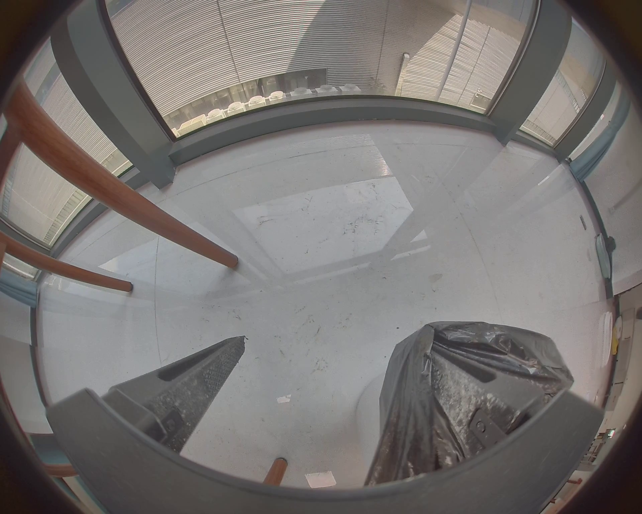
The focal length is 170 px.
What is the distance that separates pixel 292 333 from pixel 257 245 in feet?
0.614

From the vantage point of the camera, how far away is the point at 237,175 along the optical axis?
1.361ft

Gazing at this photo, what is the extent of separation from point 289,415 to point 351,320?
0.211 m

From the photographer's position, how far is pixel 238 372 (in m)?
0.269

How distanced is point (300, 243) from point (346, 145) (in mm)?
328

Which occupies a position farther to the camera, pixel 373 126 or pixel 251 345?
pixel 373 126

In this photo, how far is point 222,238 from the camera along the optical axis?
1.171ft

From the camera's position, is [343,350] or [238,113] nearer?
[343,350]

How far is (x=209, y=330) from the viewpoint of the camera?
0.294m

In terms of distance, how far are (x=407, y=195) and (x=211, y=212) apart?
1.577 ft

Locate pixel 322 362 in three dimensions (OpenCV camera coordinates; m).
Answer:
(0.001, 0.183, 0.277)

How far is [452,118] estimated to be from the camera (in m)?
0.478

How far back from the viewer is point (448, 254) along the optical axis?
33.6 cm

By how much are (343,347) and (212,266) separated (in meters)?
0.309

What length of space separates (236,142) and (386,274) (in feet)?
1.903

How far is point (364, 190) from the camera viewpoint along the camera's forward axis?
1.273 ft

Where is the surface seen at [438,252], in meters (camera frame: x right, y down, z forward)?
(0.258, -0.012, 0.338)

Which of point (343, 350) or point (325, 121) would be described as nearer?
point (343, 350)

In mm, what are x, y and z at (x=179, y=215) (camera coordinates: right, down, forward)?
(-384, -114, 384)

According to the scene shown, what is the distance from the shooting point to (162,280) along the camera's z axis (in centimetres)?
32.7

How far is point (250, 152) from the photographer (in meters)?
0.443
